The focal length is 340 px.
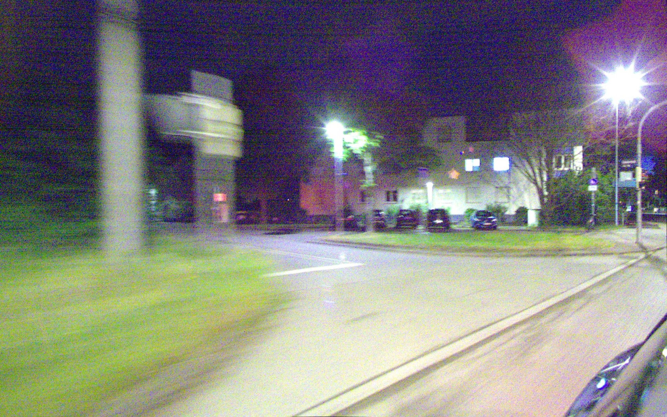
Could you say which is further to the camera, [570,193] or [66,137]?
[570,193]

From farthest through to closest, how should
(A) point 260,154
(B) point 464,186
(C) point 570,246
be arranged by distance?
(B) point 464,186 → (A) point 260,154 → (C) point 570,246

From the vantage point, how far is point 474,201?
3568 cm

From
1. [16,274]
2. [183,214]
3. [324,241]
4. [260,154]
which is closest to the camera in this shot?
[16,274]

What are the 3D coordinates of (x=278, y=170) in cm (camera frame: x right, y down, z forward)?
(-486, -317, 3332)

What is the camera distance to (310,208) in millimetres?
39873

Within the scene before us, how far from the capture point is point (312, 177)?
39.8 metres

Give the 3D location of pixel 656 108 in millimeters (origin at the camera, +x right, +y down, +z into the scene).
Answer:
(13274, -3753, 14000)

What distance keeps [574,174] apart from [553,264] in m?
24.1

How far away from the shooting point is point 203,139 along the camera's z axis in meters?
30.4

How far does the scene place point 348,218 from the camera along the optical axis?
29.1 meters

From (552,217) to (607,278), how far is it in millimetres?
20976

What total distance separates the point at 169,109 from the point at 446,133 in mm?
34793

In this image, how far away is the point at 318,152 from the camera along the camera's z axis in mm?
33400

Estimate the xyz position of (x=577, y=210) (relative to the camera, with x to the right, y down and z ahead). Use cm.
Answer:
(1759, 41, 2436)

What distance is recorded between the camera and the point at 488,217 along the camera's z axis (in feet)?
87.1

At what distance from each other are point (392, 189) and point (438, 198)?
16.2 ft

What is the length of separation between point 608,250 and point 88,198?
16.8 meters

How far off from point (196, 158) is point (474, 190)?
27.2 metres

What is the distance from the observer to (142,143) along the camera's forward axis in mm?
15504

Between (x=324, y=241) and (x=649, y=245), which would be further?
(x=324, y=241)

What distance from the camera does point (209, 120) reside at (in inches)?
216
